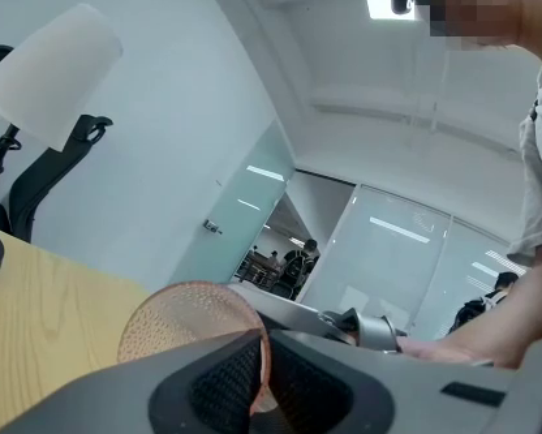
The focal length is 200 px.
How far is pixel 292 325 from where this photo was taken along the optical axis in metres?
0.118

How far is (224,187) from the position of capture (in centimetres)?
191.0

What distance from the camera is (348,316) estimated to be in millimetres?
137

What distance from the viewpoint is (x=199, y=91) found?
4.610 feet

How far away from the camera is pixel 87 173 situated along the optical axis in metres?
0.954

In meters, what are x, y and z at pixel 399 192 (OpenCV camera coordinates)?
(1.475, -0.306, 2.067)

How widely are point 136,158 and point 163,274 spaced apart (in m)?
1.045

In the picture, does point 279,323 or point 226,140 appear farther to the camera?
point 226,140

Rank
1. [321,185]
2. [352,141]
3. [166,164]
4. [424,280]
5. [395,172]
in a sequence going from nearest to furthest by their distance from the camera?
[166,164] → [424,280] → [395,172] → [352,141] → [321,185]

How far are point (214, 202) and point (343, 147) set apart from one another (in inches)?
74.41

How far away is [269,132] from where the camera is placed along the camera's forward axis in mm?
2155

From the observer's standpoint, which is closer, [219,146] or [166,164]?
[166,164]

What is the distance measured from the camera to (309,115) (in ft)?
9.423

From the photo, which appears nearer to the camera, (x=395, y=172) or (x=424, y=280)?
(x=424, y=280)

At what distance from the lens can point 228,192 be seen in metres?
1.969

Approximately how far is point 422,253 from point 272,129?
2078mm

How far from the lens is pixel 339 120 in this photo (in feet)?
9.197

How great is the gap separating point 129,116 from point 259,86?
1.318 m

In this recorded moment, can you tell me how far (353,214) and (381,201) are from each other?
358mm

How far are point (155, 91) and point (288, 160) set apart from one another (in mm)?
1773

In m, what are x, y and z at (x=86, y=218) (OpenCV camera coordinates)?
(-1.237, -0.020, 1.007)

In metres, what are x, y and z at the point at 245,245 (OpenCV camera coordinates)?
(-0.316, 0.357, 2.398)

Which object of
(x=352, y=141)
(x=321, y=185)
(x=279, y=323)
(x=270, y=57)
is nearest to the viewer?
(x=279, y=323)
